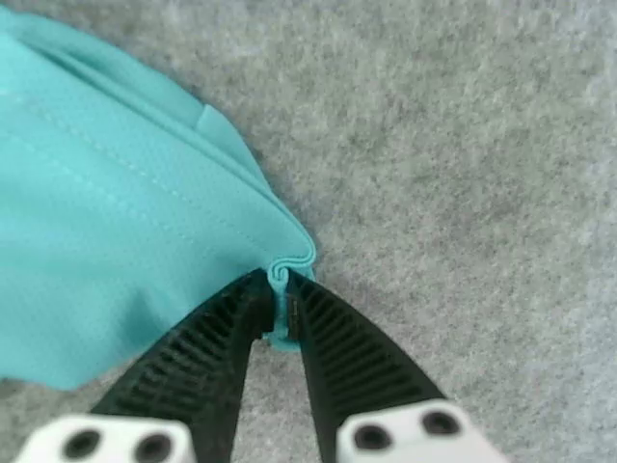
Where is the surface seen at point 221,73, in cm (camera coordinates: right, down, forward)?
(-1.9, -3.5, 10.2)

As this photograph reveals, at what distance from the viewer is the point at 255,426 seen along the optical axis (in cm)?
13.4

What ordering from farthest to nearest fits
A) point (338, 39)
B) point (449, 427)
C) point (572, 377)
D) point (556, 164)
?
point (572, 377) → point (556, 164) → point (338, 39) → point (449, 427)

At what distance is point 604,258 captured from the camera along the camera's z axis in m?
0.141

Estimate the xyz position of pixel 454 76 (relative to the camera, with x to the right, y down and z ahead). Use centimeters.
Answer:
(3.9, -3.8, 11.3)

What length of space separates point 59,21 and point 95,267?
5.5cm

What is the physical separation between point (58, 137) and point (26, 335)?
0.159ft

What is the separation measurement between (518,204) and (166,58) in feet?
0.339

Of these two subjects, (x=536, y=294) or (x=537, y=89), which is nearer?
(x=537, y=89)

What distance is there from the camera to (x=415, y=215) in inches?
4.84

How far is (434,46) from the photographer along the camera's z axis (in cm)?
11.0

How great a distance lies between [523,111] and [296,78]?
64 millimetres

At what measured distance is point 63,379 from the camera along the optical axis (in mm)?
111

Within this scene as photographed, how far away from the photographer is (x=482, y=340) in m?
0.141

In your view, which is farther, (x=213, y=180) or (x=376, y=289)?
(x=376, y=289)

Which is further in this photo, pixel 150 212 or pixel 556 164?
pixel 556 164

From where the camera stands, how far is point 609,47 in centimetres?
12.0

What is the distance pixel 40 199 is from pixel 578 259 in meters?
0.153

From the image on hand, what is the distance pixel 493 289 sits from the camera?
136 millimetres

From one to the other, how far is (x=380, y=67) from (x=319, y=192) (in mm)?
35

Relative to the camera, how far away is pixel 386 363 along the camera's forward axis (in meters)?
0.092

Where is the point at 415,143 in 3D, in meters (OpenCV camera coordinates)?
(0.030, -0.022, 0.117)

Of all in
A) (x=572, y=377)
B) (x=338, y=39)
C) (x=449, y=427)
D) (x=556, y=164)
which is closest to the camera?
(x=449, y=427)
